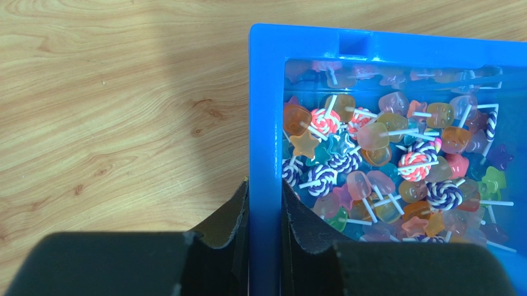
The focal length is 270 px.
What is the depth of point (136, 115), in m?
0.192
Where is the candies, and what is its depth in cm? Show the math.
Position in the image: (383, 160)
Endpoints: (364, 159), (391, 153)
Apparent size = √((391 − 364)² + (159 − 153)²) = 28 px
Real size ≈ 2.2 cm
Depth = focal length × real size ÷ apparent size = 270 × 2.2 ÷ 28 = 21.2 cm
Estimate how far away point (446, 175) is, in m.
0.213
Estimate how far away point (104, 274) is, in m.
0.031
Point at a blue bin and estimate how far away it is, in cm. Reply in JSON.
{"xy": [383, 46], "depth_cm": 10.4}
